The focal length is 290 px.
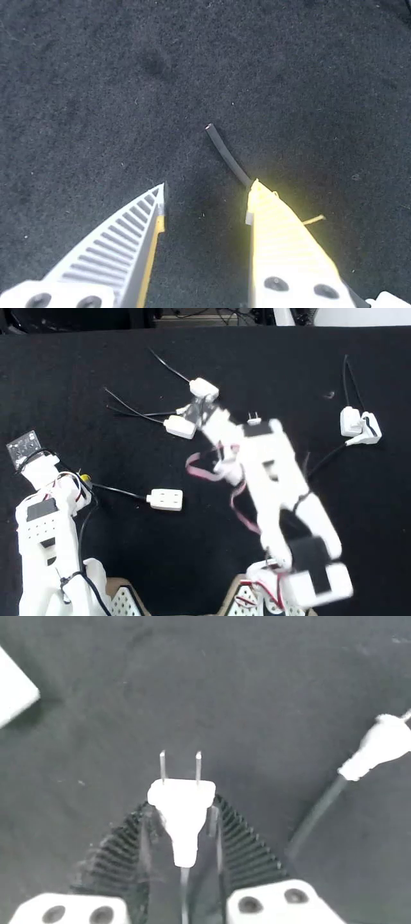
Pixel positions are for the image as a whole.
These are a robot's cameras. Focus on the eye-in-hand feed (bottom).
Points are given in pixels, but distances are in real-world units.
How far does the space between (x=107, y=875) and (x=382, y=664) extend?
0.162m

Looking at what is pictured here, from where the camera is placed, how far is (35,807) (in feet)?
0.519

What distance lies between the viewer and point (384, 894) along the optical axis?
0.204 meters

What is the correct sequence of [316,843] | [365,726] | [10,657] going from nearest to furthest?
[10,657]
[365,726]
[316,843]

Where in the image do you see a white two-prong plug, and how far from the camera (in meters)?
(180, 801), 0.117 meters

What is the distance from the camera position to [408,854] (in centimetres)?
19.4

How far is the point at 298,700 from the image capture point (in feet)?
0.503

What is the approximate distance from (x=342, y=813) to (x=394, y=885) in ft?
0.250

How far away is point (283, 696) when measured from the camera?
0.499ft

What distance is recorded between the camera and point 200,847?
0.581 ft

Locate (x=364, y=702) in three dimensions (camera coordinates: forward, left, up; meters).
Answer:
(0.157, -0.087, 0.034)

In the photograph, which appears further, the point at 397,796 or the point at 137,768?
the point at 397,796

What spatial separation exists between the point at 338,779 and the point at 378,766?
0.079 ft

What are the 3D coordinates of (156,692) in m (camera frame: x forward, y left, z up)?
(0.146, 0.023, 0.037)

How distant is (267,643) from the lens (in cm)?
14.3

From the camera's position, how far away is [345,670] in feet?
0.493

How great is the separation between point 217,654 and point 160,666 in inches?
1.11

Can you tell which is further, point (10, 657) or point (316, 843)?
point (316, 843)
